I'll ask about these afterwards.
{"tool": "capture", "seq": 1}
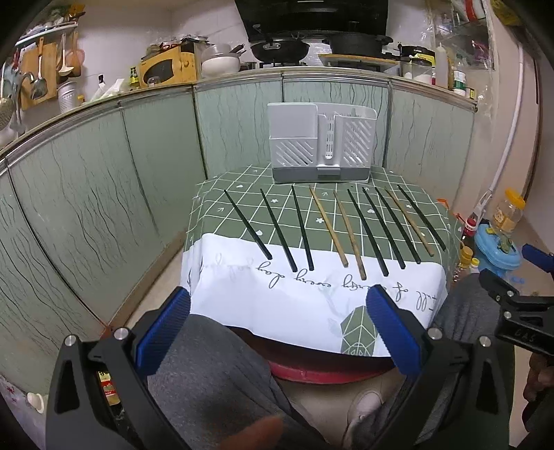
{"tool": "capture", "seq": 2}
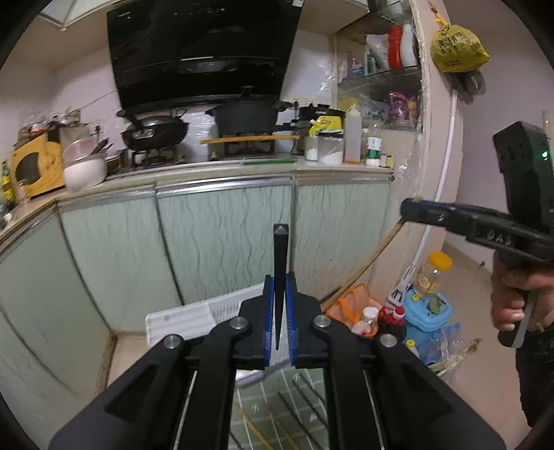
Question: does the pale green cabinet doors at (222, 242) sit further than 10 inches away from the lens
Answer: Yes

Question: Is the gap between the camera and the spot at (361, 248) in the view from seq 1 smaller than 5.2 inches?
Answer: No

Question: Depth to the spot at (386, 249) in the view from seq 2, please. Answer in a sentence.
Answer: The spot at (386, 249) in the view from seq 2 sits about 34.6 inches away.

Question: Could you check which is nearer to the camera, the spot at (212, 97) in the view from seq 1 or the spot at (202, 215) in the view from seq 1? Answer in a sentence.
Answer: The spot at (202, 215) in the view from seq 1 is nearer the lens.

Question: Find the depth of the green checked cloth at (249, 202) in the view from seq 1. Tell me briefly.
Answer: Roughly 16.9 inches.

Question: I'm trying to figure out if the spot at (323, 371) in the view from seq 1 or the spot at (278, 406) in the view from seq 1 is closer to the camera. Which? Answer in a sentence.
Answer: It's the spot at (278, 406) in the view from seq 1.

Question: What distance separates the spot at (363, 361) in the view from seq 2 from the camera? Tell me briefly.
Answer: Somewhere near 2.4 inches.

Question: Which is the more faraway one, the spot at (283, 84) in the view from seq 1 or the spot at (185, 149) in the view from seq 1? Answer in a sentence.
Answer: The spot at (185, 149) in the view from seq 1 lies farther out.

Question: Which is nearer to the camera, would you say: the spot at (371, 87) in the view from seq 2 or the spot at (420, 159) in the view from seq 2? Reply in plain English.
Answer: Going with the spot at (420, 159) in the view from seq 2.

